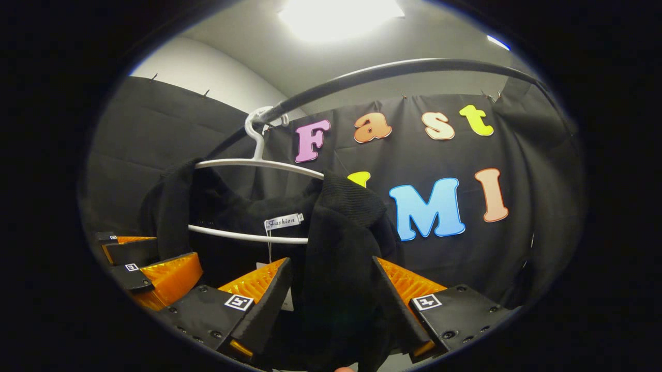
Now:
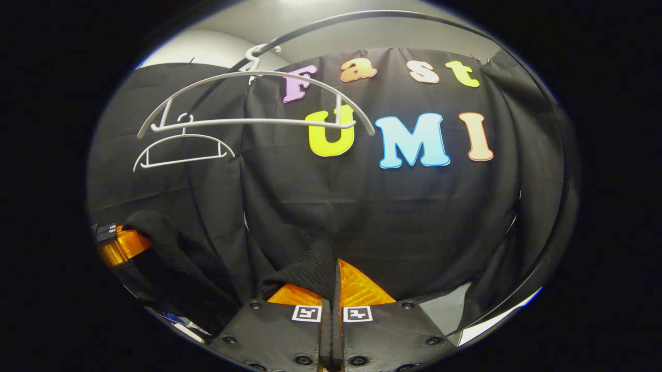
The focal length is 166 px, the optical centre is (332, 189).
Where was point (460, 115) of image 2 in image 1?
[476, 175]
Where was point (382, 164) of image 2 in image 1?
[397, 237]
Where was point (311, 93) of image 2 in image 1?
[324, 154]
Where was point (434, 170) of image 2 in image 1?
[448, 239]
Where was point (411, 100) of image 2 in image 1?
[427, 162]
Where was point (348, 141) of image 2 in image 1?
hidden
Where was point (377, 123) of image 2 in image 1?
[392, 193]
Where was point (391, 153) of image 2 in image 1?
[405, 226]
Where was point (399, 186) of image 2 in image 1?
[414, 257]
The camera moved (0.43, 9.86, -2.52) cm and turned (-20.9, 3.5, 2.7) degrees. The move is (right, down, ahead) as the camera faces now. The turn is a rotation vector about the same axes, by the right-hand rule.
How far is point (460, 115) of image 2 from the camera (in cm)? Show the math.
Same point in image 1: (476, 175)
Lens distortion: too large to triangulate
Depth ≈ 54.1 cm
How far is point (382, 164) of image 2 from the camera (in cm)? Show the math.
Same point in image 1: (397, 237)
Lens distortion: too large to triangulate
Depth ≈ 70.4 cm
